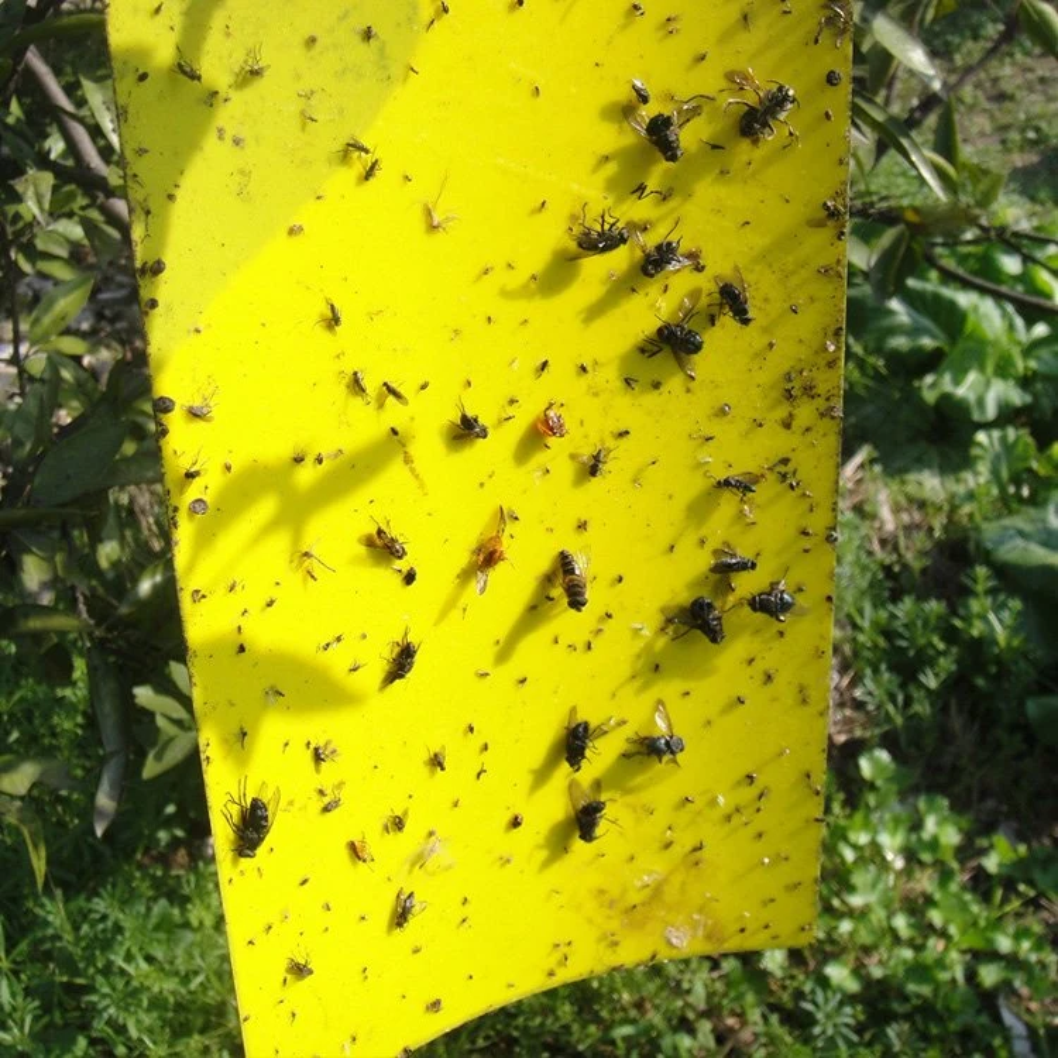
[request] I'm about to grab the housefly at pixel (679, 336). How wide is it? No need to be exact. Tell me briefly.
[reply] 9 mm, roughly.
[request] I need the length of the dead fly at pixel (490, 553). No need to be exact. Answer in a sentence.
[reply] It measures roughly 16 mm.
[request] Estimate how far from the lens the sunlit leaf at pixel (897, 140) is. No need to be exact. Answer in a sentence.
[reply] It's 385 mm away.
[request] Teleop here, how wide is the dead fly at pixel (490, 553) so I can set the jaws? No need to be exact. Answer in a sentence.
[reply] I'd estimate 6 mm.
